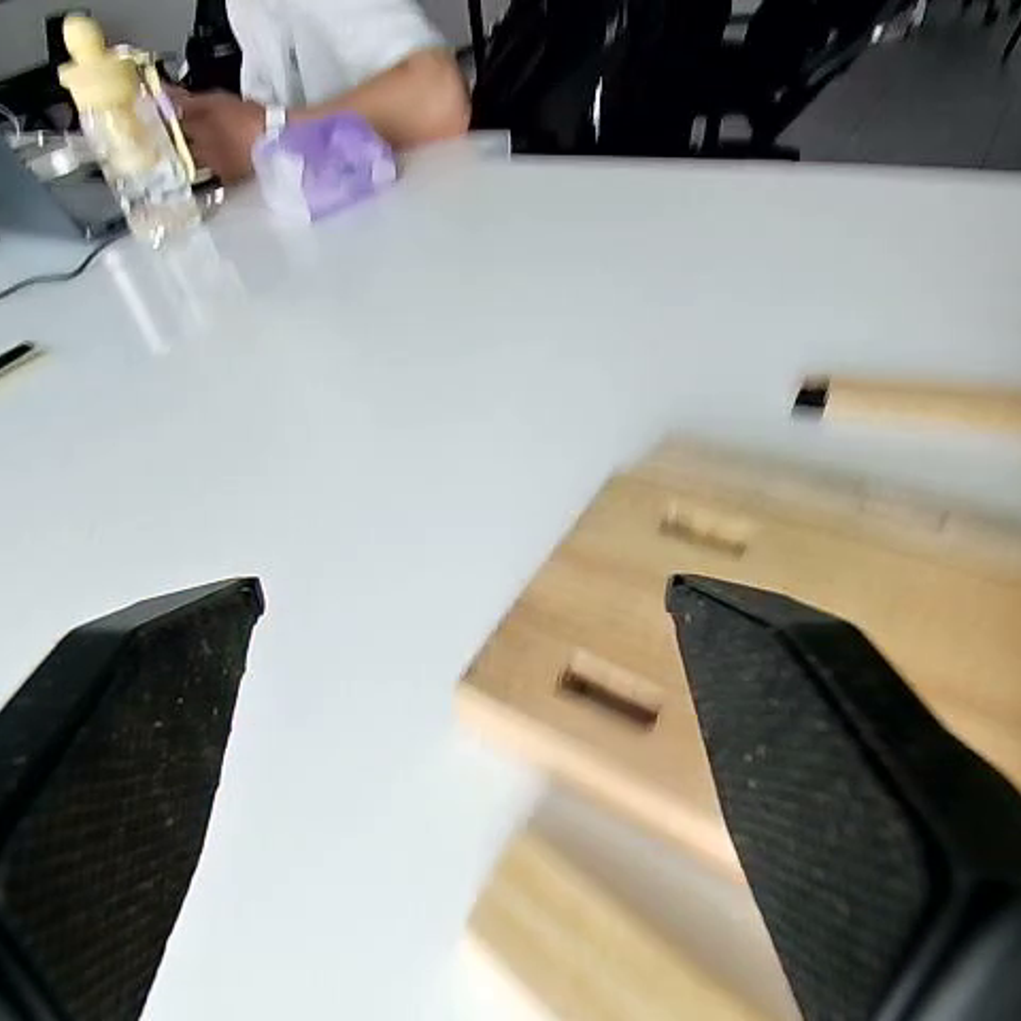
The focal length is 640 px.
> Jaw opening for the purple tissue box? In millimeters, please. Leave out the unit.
97
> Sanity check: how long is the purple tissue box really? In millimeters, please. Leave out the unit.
145
